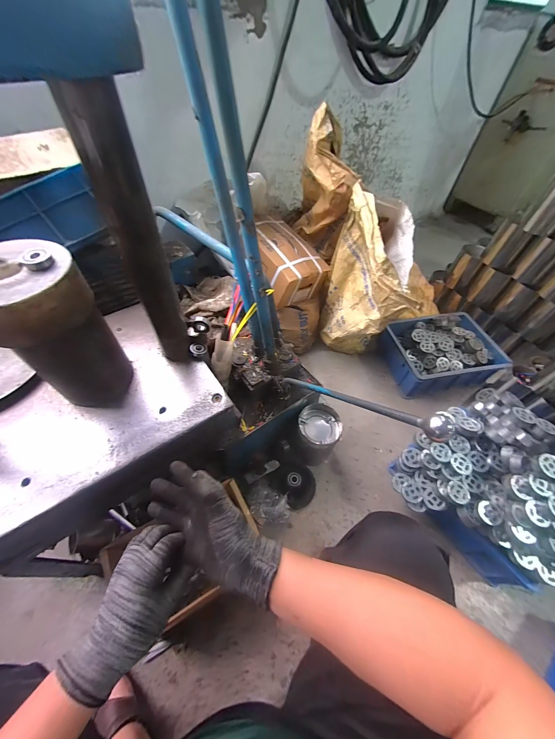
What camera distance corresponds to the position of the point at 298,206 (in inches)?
51.74

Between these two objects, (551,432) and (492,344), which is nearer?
(551,432)

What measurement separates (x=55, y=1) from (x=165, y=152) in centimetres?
80.6

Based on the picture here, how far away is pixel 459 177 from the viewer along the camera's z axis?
2076mm

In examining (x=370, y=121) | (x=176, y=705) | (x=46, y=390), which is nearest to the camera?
(x=46, y=390)

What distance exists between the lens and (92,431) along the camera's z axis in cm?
49.8

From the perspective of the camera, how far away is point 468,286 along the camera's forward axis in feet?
4.188

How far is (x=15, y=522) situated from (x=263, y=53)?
4.338 feet

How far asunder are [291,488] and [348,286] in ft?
2.350

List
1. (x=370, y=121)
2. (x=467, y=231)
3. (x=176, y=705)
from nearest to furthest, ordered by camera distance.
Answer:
(x=176, y=705) → (x=370, y=121) → (x=467, y=231)

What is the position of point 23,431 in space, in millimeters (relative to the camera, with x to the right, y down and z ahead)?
(-438, 107, 480)

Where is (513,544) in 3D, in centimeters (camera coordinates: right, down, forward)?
(55.9, 41.4, 65.7)

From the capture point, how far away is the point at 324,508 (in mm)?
864

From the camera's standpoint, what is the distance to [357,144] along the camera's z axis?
130.8cm

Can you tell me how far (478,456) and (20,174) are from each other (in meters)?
1.211

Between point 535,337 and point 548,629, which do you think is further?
point 535,337

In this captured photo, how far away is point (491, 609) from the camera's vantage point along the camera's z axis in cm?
73.8

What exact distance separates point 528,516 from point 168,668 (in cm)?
87.8

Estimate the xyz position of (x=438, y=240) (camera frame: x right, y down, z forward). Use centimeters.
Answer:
(103.2, -82.5, 177.6)

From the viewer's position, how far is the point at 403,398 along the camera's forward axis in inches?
44.43

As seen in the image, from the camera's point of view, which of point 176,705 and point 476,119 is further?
point 476,119

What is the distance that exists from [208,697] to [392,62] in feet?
7.118

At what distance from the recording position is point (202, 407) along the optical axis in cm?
54.0
